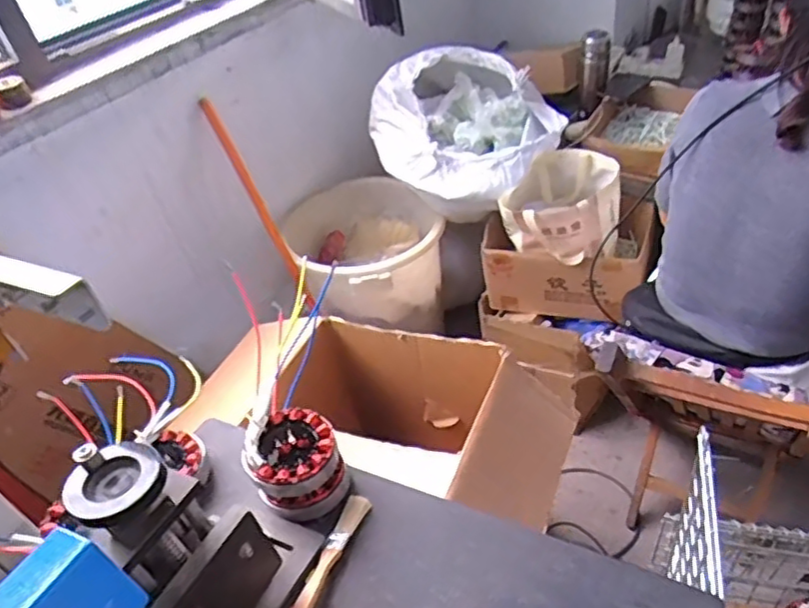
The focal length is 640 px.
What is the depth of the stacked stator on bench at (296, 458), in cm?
64.6
